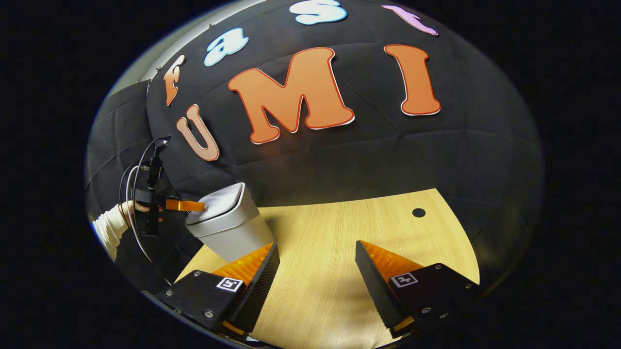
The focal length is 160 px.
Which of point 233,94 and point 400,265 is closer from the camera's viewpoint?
point 400,265

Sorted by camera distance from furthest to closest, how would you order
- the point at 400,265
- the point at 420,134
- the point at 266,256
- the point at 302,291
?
the point at 420,134, the point at 302,291, the point at 266,256, the point at 400,265

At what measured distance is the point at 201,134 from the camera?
1.737ft

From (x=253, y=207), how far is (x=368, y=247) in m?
0.397

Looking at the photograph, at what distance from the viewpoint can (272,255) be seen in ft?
0.413

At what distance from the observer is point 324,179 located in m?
0.585

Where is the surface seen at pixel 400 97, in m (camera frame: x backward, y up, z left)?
(-0.354, 0.277, -0.269)

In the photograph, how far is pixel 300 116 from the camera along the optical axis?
439 millimetres

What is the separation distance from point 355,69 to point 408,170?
43.7 cm

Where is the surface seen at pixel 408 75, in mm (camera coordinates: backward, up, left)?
(-299, 351, -292)

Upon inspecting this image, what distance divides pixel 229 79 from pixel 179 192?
84.1cm

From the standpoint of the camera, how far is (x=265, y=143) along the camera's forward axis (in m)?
0.523

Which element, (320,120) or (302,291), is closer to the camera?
(302,291)

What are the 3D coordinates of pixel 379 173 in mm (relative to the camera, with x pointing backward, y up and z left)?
(-533, 22, -250)

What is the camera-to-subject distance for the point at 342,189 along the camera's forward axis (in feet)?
1.972

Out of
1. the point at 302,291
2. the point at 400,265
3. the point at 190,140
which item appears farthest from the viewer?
the point at 190,140

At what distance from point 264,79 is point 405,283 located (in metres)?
0.554

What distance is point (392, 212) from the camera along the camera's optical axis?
535mm

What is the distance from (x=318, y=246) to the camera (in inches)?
19.05

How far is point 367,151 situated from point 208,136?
0.619m

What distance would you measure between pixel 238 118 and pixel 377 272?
0.585 meters

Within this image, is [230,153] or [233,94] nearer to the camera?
[233,94]

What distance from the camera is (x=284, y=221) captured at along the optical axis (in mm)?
655
